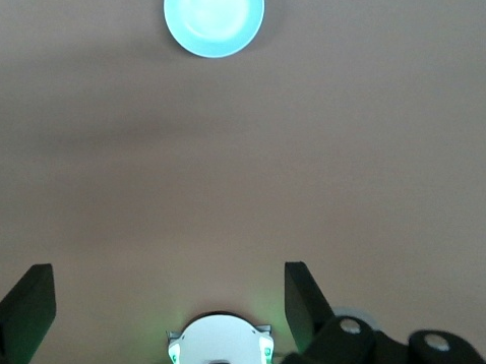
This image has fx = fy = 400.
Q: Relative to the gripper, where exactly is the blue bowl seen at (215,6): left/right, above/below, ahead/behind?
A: 3.9cm right, then 17.1cm up, then 35.9cm forward
